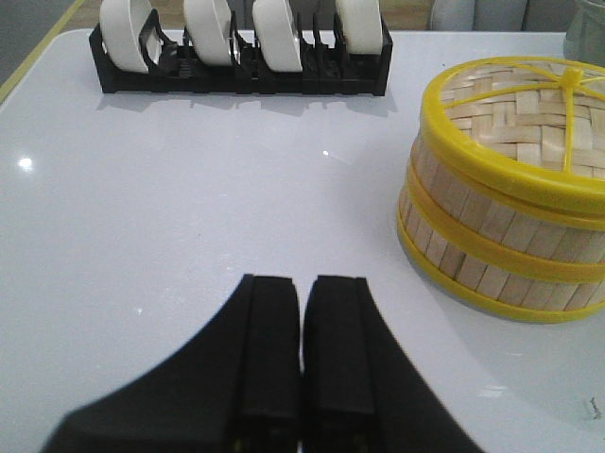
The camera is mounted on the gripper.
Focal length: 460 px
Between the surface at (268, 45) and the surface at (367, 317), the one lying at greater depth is the surface at (268, 45).
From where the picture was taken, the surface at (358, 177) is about 53.8 centimeters away.
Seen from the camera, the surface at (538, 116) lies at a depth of 35.1 centimeters.
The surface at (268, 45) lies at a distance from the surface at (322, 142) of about 15.8 centimeters.
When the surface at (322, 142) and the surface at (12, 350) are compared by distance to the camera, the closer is the surface at (12, 350).
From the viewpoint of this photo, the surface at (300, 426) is 7.5 centimeters away.
